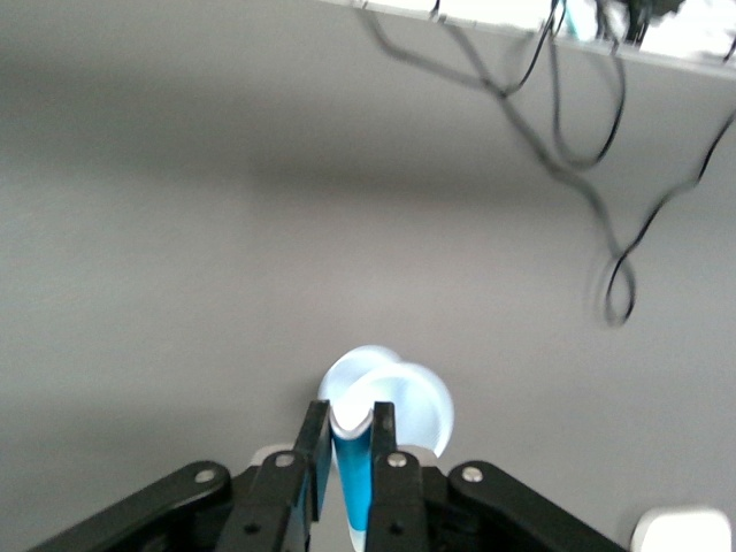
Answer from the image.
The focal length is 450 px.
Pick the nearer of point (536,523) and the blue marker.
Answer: point (536,523)
